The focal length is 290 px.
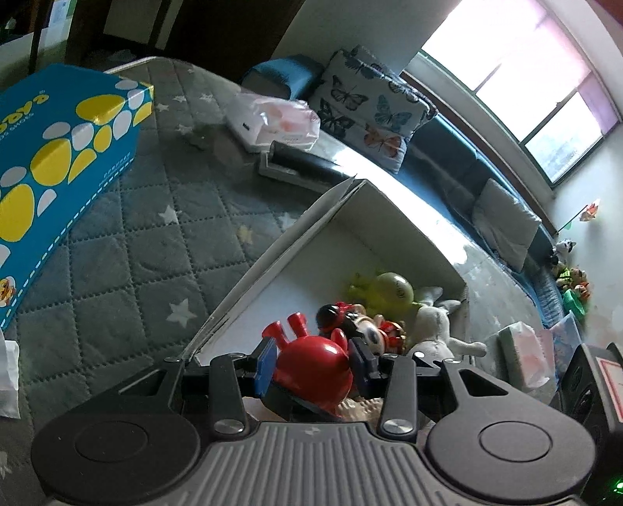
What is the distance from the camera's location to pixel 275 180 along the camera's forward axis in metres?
0.347

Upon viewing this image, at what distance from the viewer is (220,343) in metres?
0.201

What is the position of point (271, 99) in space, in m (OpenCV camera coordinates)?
(-0.054, -0.231, 0.330)

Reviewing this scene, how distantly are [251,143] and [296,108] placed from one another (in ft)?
0.281

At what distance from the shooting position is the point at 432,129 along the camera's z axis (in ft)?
5.054

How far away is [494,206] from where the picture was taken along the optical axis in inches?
66.48

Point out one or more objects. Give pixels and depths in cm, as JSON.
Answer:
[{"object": "grey quilted mat", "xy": [128, 249], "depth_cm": 20.4}]

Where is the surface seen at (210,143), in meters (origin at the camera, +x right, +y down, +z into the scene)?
(-0.130, -0.168, 0.326)

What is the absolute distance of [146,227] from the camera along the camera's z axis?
22.5cm

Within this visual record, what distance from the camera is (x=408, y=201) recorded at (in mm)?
522

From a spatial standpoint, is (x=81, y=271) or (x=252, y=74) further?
(x=252, y=74)

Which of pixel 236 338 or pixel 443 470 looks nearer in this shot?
pixel 443 470

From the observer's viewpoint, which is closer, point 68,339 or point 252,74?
point 68,339

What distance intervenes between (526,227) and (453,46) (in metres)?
1.641

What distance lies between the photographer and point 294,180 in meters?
0.351

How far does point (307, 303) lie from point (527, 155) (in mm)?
3040

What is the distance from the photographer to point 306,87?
3.938ft

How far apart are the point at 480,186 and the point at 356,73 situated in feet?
3.697
